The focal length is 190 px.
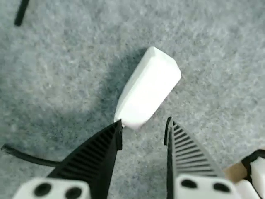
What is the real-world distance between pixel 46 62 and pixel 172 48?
8.5 centimetres

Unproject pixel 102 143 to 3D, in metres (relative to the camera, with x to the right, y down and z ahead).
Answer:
(-0.017, 0.025, 0.106)

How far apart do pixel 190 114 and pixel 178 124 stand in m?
0.03

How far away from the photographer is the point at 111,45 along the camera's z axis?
0.401ft

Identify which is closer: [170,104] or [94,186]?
[94,186]

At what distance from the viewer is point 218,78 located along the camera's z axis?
5.16 inches

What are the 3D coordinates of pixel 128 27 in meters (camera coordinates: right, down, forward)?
(-0.002, -0.046, 0.119)

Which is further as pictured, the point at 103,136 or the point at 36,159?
the point at 36,159

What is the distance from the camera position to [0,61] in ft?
0.43

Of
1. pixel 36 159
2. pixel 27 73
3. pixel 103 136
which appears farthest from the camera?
pixel 36 159

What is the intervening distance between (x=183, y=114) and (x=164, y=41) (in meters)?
0.06

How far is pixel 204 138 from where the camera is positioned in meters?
0.15

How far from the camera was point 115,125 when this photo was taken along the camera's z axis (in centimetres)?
12.2

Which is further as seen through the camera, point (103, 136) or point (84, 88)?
point (84, 88)

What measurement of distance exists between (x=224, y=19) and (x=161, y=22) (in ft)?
0.13

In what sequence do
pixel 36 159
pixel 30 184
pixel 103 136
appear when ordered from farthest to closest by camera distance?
pixel 36 159, pixel 103 136, pixel 30 184

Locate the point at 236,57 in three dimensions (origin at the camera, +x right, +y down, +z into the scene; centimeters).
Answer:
(6.9, -2.8, 12.5)

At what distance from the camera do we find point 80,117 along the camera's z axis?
0.478 ft

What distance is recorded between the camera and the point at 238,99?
137 mm

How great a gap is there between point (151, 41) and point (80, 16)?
0.154 ft

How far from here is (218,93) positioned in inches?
5.34

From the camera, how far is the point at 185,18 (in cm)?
11.7

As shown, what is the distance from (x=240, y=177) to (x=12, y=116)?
200 millimetres
